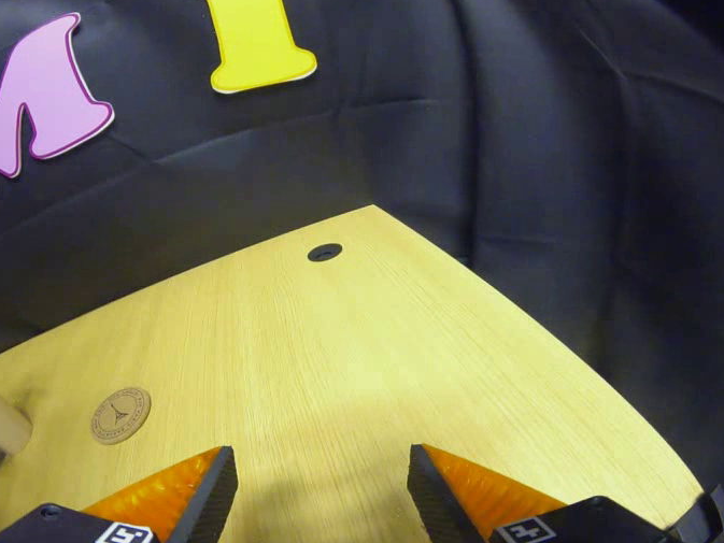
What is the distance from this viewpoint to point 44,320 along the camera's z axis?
500 mm

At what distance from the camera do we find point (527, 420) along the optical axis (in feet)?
0.710

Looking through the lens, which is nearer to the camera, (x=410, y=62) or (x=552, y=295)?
(x=410, y=62)

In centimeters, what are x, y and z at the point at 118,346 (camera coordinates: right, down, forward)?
(-35.1, 11.9, 40.7)

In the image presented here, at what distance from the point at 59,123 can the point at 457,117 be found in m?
0.654

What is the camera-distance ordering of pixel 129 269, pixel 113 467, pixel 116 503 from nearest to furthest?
pixel 116 503, pixel 113 467, pixel 129 269

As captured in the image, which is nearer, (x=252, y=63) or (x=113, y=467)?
(x=113, y=467)

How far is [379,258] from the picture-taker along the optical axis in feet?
1.589

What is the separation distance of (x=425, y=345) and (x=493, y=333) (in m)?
0.067

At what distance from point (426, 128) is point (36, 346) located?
901 millimetres

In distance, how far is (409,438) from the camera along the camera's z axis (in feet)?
0.746

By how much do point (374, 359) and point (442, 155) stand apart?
17.84 inches

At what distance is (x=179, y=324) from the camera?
432 millimetres

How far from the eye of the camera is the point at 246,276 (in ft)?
1.699

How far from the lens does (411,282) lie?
0.417 metres

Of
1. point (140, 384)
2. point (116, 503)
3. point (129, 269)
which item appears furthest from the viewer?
point (129, 269)

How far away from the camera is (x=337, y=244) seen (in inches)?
21.80

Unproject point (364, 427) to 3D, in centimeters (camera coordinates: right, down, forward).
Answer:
(0.5, 13.5, 24.5)

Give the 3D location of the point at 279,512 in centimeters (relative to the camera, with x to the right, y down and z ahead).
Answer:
(-5.0, 18.8, 18.2)

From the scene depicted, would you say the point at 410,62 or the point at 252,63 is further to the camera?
the point at 410,62

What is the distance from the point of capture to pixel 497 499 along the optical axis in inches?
3.39

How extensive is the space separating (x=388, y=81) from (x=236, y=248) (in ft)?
1.455
